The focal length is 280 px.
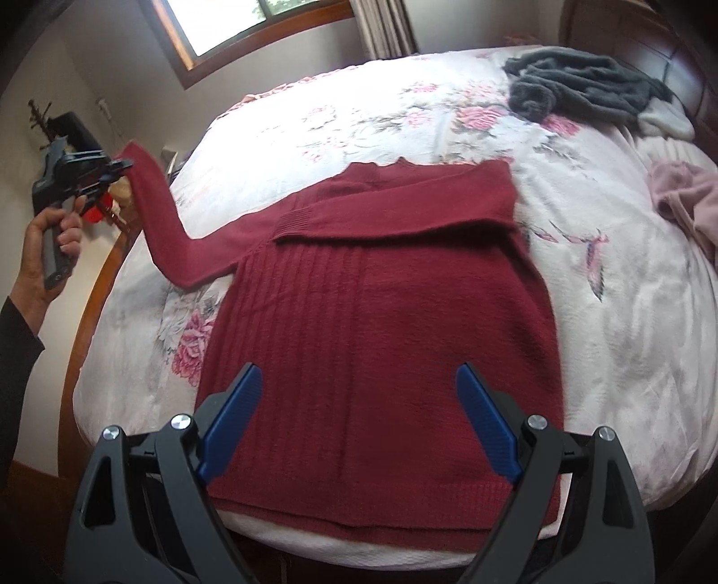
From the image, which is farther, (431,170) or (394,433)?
(431,170)

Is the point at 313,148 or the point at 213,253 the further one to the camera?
the point at 313,148

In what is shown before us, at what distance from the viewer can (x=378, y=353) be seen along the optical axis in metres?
0.307

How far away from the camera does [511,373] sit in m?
0.252

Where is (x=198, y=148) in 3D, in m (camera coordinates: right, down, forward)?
(-0.759, -0.688, 0.996)

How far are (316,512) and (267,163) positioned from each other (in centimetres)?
80.4

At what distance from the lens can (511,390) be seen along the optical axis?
0.799 ft

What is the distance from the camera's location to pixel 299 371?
0.321m

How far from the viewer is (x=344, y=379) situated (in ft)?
0.985

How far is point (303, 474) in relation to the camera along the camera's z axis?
0.252 m

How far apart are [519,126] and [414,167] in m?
0.305

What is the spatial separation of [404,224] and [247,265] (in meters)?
0.269

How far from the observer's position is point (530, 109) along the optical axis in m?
0.460

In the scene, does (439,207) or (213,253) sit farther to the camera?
(213,253)

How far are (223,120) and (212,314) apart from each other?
121.3cm

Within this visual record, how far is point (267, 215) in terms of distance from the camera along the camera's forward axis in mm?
526

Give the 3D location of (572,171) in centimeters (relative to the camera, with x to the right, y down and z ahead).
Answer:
(39.9, -23.0, 36.2)
